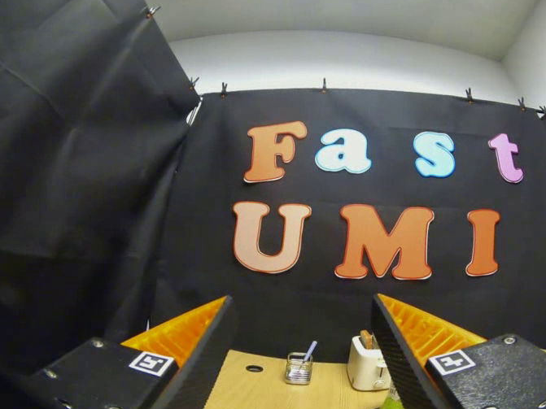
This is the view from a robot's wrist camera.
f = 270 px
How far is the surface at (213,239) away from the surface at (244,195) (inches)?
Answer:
8.9 inches
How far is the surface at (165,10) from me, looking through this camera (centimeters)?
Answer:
197.2 centimeters
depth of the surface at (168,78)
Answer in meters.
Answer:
0.988 meters
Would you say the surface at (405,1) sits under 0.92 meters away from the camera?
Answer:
no
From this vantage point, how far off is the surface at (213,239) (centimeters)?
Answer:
98.6 centimeters
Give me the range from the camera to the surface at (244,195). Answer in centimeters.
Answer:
102.7 centimeters
